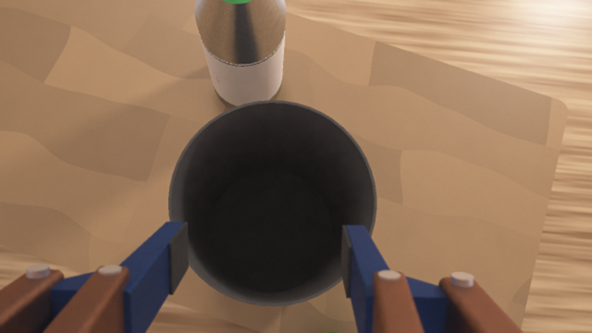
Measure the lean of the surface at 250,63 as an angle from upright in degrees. Roughly 0 deg.
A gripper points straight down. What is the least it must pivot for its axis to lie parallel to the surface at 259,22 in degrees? Roughly 23 deg.
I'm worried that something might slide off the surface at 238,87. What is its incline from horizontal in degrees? Roughly 90 deg.
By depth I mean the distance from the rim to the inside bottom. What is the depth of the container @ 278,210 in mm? Roughly 142 millimetres.
